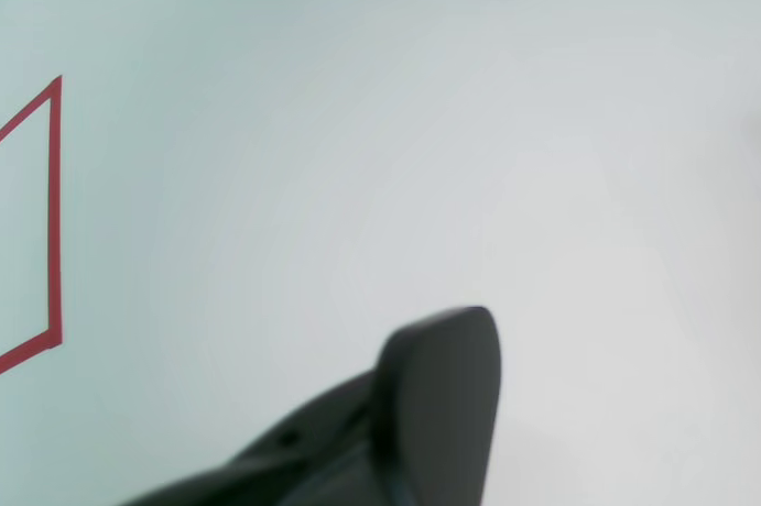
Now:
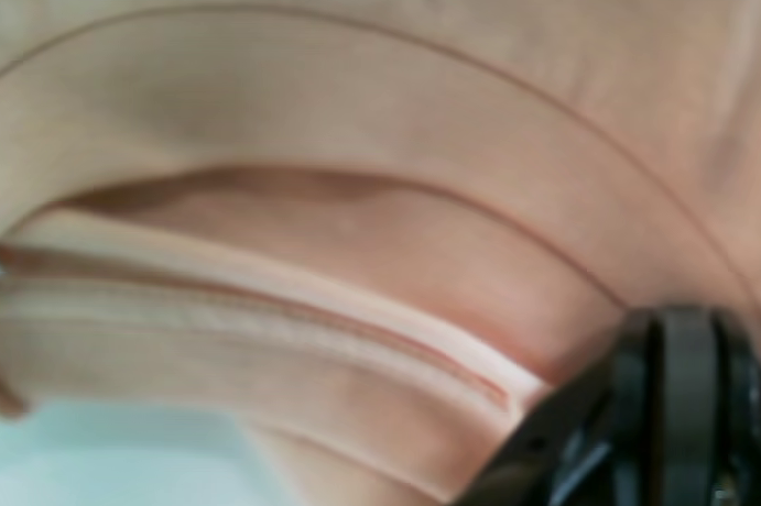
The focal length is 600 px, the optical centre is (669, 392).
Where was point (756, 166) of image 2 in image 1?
out of view
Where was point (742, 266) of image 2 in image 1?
out of view
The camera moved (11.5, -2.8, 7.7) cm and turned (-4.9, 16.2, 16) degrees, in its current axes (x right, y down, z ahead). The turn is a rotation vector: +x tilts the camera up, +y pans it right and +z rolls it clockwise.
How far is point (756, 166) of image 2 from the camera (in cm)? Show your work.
In image 1: out of view, so can't triangulate
Depth by eye ≈ 11.5 cm
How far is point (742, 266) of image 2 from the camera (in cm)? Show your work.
In image 1: out of view, so can't triangulate
Depth by eye ≈ 11.8 cm
